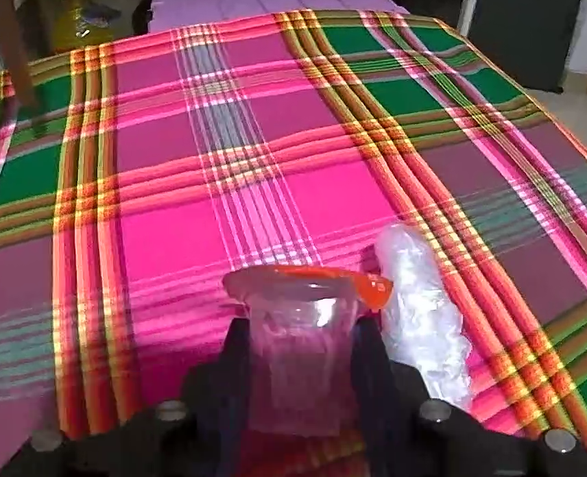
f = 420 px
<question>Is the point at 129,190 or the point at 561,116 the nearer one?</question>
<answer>The point at 129,190</answer>
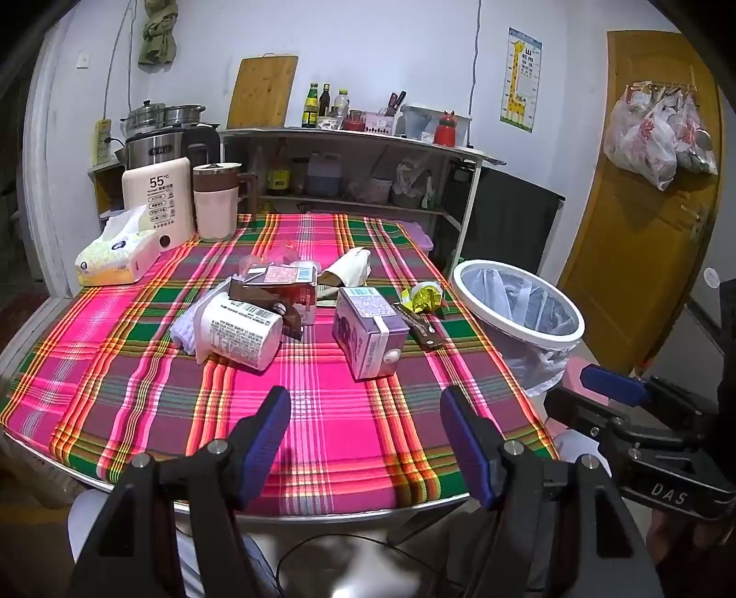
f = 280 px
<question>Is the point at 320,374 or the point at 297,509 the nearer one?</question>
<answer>The point at 297,509</answer>
